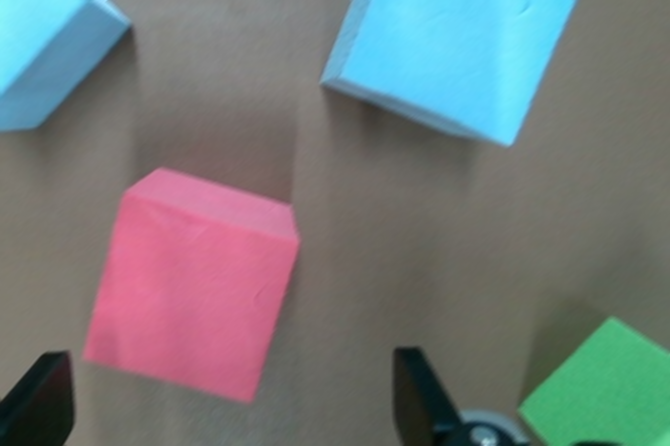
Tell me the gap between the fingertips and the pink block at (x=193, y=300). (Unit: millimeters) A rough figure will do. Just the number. 25
